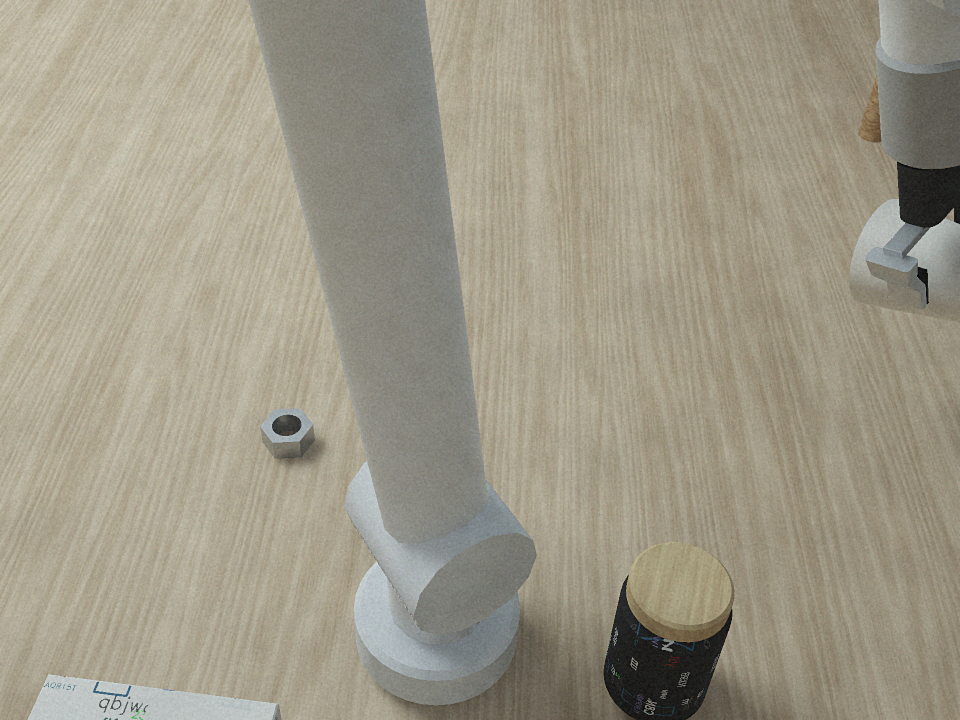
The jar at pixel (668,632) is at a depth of 55 cm.
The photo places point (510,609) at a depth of 63 cm.
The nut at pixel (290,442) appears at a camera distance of 74 cm.
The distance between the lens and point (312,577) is 68 cm.
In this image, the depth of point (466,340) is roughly 47 cm.
